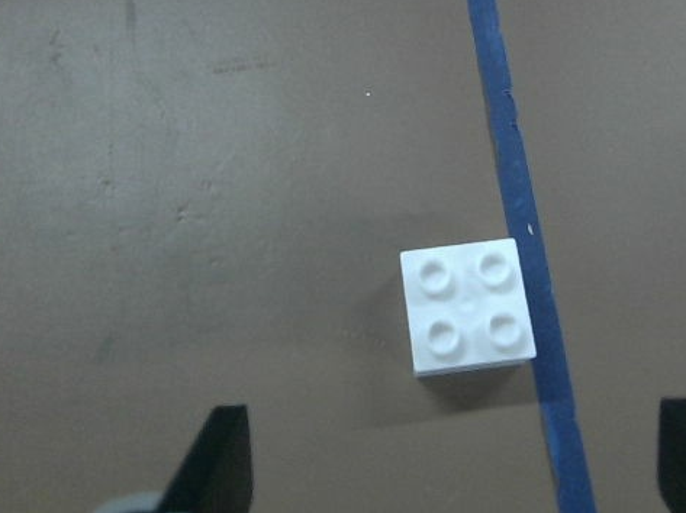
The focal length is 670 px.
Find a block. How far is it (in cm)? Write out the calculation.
Position in the image: (463, 289)
Endpoints: (460, 245), (475, 369)
Span in the image = sqrt((475 - 460)^2 + (369 - 245)^2) = 125 px
Actual span ≈ 3.2 cm
Depth = focal length * actual span / span in the image = 670 * 3.2 / 125 = 17.2 cm
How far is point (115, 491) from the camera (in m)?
0.180
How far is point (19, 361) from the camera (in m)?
0.191
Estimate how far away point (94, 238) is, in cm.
20.3
